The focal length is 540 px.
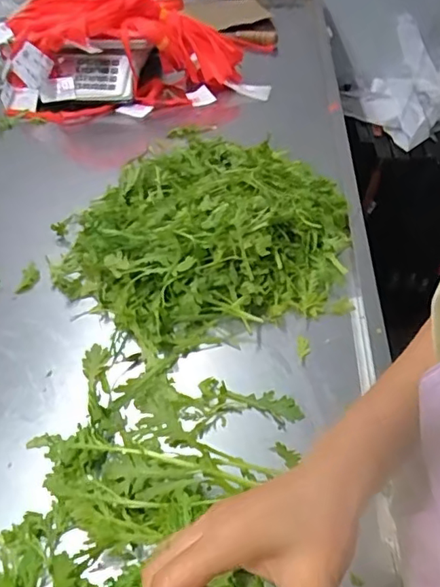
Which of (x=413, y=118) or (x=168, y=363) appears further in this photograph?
(x=413, y=118)

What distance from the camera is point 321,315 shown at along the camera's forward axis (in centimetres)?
58.1

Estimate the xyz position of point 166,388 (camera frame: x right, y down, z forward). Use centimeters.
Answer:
(-5.1, 9.2, 51.4)

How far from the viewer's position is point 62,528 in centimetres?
42.9

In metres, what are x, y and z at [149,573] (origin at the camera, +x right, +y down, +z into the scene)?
(-0.037, 0.146, 0.278)

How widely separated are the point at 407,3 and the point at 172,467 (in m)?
1.48

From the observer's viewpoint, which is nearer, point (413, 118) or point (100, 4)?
point (100, 4)

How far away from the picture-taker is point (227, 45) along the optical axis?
1.00m

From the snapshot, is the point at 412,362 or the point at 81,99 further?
the point at 81,99

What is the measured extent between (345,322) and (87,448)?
29.4cm

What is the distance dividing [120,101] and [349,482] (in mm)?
827

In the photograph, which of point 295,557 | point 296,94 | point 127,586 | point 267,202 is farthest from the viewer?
point 296,94

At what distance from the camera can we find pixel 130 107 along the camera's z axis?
939 millimetres

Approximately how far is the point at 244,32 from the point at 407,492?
1049 mm

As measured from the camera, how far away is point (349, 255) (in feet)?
2.19

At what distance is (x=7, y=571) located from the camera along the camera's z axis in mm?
407

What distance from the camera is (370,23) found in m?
1.42

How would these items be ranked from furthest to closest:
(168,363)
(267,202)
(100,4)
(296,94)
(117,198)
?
(296,94), (100,4), (117,198), (267,202), (168,363)

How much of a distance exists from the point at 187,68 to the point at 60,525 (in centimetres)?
80.8

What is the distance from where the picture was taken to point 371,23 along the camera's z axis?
1424 millimetres

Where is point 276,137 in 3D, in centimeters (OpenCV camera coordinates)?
(11.1, -30.3, 104.4)

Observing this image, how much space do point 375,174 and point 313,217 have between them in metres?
0.69

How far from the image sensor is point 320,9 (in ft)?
4.37
